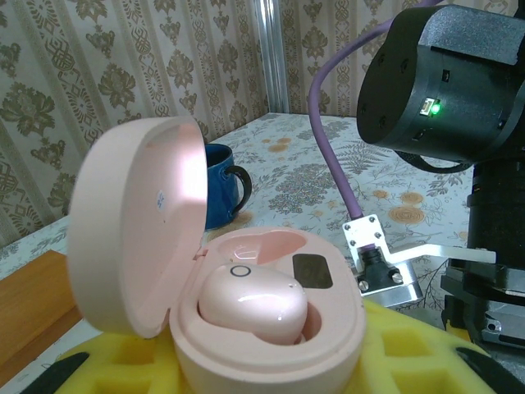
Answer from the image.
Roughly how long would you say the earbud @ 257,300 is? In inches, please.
0.8
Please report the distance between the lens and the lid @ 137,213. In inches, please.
2.5
